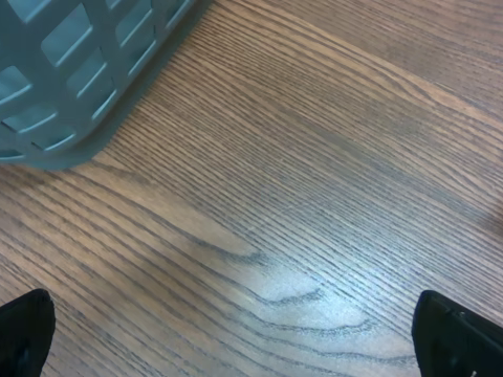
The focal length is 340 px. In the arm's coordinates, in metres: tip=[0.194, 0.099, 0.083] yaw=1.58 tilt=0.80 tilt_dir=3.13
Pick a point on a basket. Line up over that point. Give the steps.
Basket: pixel (21, 41)
Where the gripper would land: (223, 309)
Offset right in the image: about -0.065 m
Offset up in the image: about 0.079 m
Image right, in the arm's axes = (cos(yaw), sin(yaw)) = (cos(1.58), sin(1.58)) = (-0.009, 1.000)
Image up, in the arm's axes = (-sin(yaw), cos(yaw)) = (-1.000, -0.009)
Move = offset right * image right + offset up * image up = -0.065 * (-0.009, 1.000) + 0.079 * (-1.000, -0.009) = (-0.078, -0.066) m
Goal = tip + move = (0.194, 0.099) + (-0.078, -0.066) = (0.116, 0.033) m
Distance to move = sqrt((-0.078)^2 + (-0.066)^2) = 0.102 m
Already lined up (within 0.02 m)? 0.102 >= 0.02, so no
